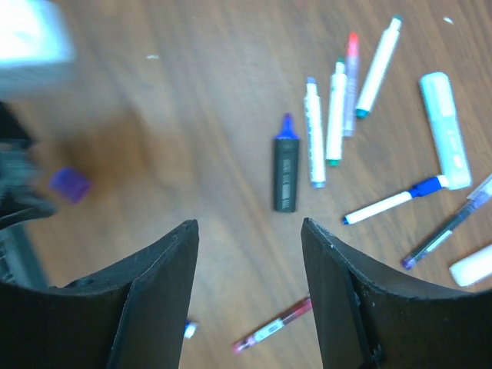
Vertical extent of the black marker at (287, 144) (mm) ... 17
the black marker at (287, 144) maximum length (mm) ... 98
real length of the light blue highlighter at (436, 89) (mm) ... 117
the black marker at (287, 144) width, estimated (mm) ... 23
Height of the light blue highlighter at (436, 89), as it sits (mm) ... 17
